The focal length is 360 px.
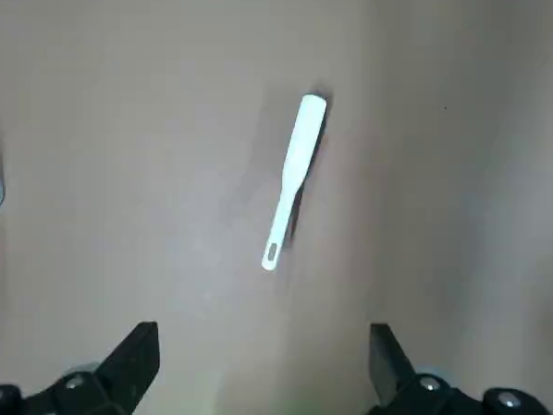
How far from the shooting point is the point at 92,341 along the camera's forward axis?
672 millimetres

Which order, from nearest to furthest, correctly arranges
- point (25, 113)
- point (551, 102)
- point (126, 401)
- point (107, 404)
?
point (107, 404) < point (126, 401) < point (551, 102) < point (25, 113)

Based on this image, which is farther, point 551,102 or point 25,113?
point 25,113

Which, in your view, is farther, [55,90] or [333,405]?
[333,405]

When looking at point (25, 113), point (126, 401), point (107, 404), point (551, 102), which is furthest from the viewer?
point (25, 113)

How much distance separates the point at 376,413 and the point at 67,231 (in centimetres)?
68.6

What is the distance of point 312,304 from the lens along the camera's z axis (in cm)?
64.0

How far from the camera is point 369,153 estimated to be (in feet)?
1.959

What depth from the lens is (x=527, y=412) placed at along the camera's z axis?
84mm

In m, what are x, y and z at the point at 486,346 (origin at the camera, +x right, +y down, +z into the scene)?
(0.382, 0.252, 0.633)

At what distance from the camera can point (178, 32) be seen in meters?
0.587

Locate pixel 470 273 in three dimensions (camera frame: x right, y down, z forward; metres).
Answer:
(0.340, 0.115, 0.616)

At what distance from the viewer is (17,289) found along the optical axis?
66.6 centimetres

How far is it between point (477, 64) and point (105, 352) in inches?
32.47

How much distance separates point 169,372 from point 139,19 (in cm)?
62.3

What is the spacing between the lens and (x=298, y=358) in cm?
65.5

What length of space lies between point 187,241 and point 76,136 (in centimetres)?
26.0

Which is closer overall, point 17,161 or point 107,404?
point 107,404

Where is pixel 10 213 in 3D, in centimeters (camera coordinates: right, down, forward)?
(-47.4, 1.0, 64.6)

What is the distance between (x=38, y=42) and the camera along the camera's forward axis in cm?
60.2

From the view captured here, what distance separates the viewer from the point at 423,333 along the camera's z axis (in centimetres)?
63.5

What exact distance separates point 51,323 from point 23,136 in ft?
1.128

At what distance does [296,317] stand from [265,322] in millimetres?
56
